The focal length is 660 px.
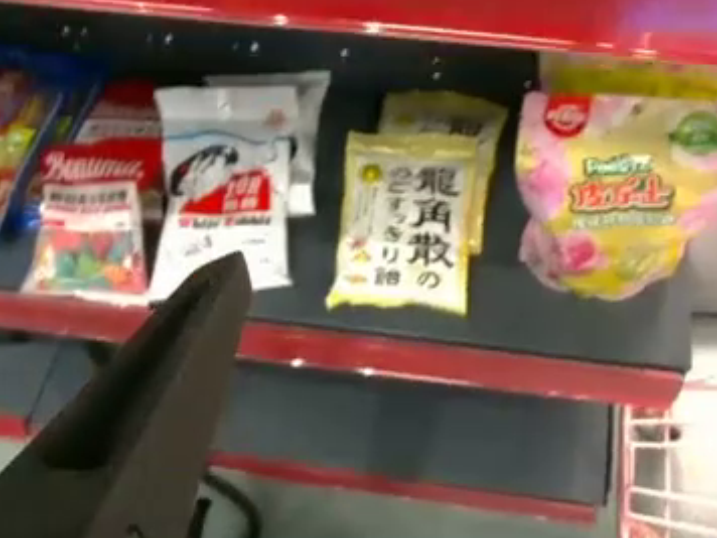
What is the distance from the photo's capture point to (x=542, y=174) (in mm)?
526

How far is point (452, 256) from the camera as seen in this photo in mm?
655

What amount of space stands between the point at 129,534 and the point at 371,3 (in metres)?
0.23

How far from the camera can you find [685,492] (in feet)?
3.31

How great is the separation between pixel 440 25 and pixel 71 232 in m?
0.53

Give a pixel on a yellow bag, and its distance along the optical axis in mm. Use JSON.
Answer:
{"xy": [409, 208], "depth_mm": 669}

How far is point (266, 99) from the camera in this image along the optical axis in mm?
698

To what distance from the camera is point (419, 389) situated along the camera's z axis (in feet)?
3.34

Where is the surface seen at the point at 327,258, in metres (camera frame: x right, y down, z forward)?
(-0.028, -0.009, 0.682)

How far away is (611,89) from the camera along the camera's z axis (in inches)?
21.16

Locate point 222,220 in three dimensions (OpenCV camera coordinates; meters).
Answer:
(-0.130, -0.046, 0.675)

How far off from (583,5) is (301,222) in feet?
1.58

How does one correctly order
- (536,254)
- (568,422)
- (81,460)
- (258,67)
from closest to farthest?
(81,460) < (536,254) < (258,67) < (568,422)

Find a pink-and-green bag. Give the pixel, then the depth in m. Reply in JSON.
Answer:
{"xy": [643, 190], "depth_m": 0.514}

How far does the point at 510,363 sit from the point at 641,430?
0.56m

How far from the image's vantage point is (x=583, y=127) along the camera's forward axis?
1.642 feet

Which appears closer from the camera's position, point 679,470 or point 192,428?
point 192,428

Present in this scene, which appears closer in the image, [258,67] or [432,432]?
[258,67]

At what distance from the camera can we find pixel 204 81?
78.8 cm
